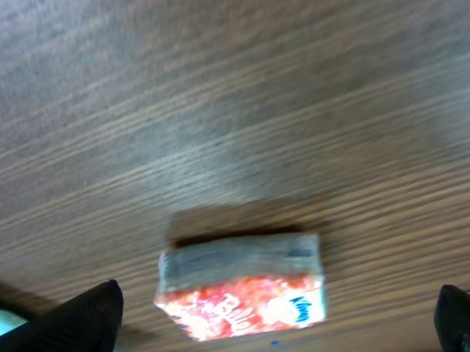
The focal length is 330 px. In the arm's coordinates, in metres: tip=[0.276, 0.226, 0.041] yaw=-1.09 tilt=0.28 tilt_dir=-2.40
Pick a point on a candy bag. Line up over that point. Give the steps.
Candy bag: pixel (243, 283)
Spot straight below the gripper: (269, 181)
Gap right in the picture ≈ -0.014 m
Gap up in the picture ≈ -0.032 m
Picture right, in the arm's axes = (cos(yaw), sin(yaw)) = (cos(-1.09), sin(-1.09)) = (0.462, -0.887)
Picture up, in the arm's axes = (-sin(yaw), cos(yaw)) = (0.887, 0.462)
Move = gap right * picture right + gap up * picture up = -0.014 * (0.462, -0.887) + (-0.032) * (0.887, 0.462) = (-0.035, -0.002) m
New position = tip + move = (0.276, 0.226) + (-0.035, -0.002) = (0.241, 0.224) m
Distance to move = sqrt((-0.035)^2 + (-0.002)^2) = 0.035 m
Lined up before moving (within 0.02 m)? 0.035 >= 0.02, so no
